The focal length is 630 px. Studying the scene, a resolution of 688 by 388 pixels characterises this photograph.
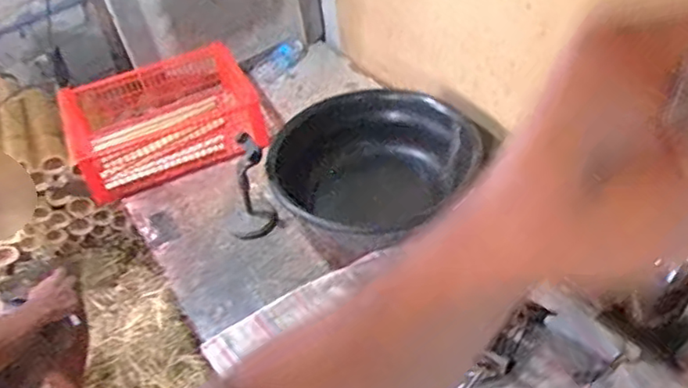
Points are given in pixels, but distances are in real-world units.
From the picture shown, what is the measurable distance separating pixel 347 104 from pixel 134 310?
781mm

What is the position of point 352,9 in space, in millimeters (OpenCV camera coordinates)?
(23, -509, 1728)

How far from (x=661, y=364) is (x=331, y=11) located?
1263 millimetres

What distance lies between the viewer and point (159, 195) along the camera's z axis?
1.481 meters

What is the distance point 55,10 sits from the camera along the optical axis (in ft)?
6.730

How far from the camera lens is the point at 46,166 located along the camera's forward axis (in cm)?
174.5

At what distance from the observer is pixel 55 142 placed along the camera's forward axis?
5.884ft

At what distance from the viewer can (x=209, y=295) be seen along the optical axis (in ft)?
4.221

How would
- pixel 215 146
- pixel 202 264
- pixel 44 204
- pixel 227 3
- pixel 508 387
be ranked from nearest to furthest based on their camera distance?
pixel 508 387 → pixel 202 264 → pixel 215 146 → pixel 227 3 → pixel 44 204

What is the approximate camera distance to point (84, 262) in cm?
191.9

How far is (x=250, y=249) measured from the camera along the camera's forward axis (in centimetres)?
133.3

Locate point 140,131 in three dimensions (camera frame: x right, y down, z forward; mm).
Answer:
(-533, -163, 1638)

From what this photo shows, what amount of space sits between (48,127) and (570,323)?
1483 mm

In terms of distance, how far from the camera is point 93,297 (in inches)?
69.96

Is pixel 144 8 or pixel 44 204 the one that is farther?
pixel 44 204

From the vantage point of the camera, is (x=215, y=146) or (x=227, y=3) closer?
(x=215, y=146)

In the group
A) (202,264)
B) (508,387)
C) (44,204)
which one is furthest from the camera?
(44,204)

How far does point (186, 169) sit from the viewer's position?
4.934 ft

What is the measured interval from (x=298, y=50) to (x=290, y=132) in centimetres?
42.0

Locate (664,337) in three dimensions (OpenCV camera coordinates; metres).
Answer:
(0.542, 0.242, 1.057)

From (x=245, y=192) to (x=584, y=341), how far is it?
0.769m

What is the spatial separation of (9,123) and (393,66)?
3.417 feet

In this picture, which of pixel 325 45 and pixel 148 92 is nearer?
pixel 148 92
